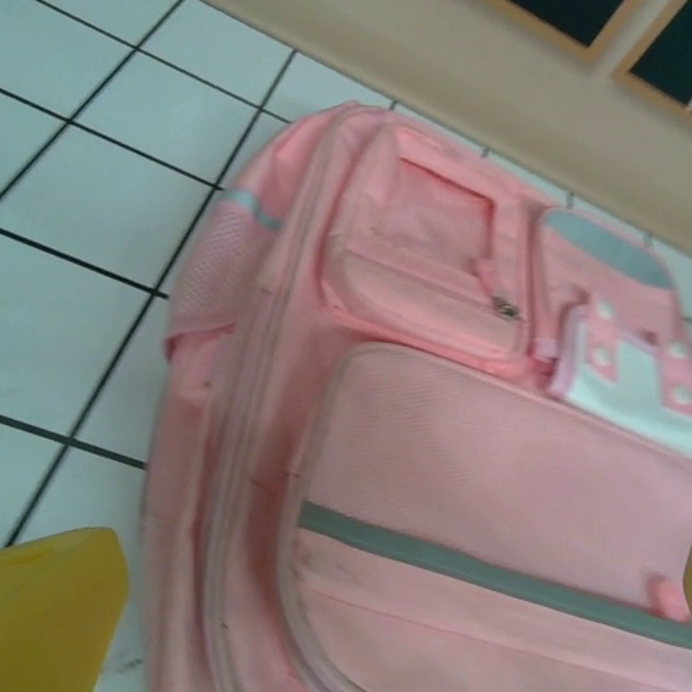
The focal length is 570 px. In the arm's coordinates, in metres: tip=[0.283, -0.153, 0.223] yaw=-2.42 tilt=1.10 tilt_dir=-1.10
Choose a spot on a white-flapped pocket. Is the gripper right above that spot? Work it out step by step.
White-flapped pocket: at (632, 381)
Where the gripper would land: (237, 639)
Gap right in the picture: about 0.192 m
Gap up in the picture: about 0.137 m
Picture right, in the arm's axes = (cos(yaw), sin(yaw)) = (cos(-2.42), sin(-2.42)) = (-0.751, -0.661)
Picture up, in the arm's axes = (-sin(yaw), cos(yaw)) = (0.661, -0.751)
Move = gap right * picture right + gap up * picture up = 0.192 * (-0.751, -0.661) + 0.137 * (0.661, -0.751) = (-0.054, -0.230) m
Goal = tip + move = (0.283, -0.153) + (-0.054, -0.230) = (0.229, -0.383) m
Length of the move = sqrt((-0.054)^2 + (-0.230)^2) = 0.236 m
Lined up (within 0.02 m)? 0.236 >= 0.02, so no
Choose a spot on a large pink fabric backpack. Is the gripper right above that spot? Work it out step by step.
Large pink fabric backpack: at (488, 477)
Where the gripper would land: (237, 639)
Gap right in the picture: about 0.096 m
Gap up in the picture: about 0.068 m
Picture right, in the arm's axes = (cos(yaw), sin(yaw)) = (cos(-2.42), sin(-2.42)) = (-0.751, -0.661)
Picture up, in the arm's axes = (-sin(yaw), cos(yaw)) = (0.661, -0.751)
Move = gap right * picture right + gap up * picture up = 0.096 * (-0.751, -0.661) + 0.068 * (0.661, -0.751) = (-0.027, -0.115) m
Goal = tip + move = (0.283, -0.153) + (-0.027, -0.115) = (0.256, -0.268) m
Length of the move = sqrt((-0.027)^2 + (-0.115)^2) = 0.118 m
Lined up (within 0.02 m)? 0.118 >= 0.02, so no
